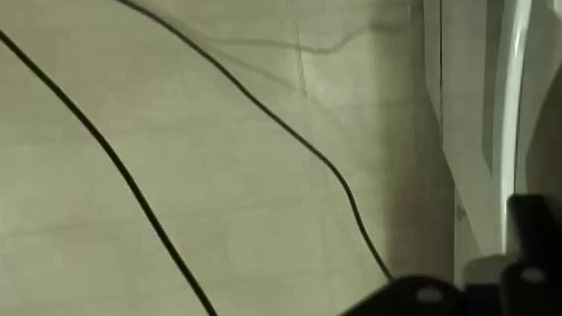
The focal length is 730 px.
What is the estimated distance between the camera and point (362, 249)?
183.4 cm

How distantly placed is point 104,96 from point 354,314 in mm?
1478

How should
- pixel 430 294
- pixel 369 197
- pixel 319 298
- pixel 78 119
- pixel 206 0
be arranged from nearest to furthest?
pixel 430 294 → pixel 206 0 → pixel 78 119 → pixel 369 197 → pixel 319 298

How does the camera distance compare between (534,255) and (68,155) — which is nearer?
(534,255)

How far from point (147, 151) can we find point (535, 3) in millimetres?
1186

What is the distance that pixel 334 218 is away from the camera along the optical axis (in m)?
1.77

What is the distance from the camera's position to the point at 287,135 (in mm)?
1615

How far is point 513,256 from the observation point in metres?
0.14

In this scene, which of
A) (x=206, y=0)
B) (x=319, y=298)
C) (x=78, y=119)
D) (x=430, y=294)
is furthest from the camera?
(x=319, y=298)

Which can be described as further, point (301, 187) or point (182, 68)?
point (301, 187)

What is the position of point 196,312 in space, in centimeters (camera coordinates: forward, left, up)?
(192.5, 20.5, -39.0)

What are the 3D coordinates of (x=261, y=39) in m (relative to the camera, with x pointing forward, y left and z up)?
(1.477, 0.035, 0.234)

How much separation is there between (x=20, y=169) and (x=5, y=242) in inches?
8.35

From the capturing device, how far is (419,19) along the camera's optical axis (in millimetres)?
1447

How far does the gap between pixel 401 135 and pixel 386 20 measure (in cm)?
28.9

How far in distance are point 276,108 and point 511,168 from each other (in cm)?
96.8

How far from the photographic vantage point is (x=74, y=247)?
1777 mm

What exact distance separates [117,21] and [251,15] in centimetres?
24.4

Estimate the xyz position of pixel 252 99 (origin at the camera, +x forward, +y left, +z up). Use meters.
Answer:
(1.559, 0.055, 0.122)

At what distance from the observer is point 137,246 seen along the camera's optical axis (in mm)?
1785

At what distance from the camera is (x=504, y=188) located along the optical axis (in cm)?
65.7

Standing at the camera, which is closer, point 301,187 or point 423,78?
point 423,78

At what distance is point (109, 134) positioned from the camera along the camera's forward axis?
5.249 feet
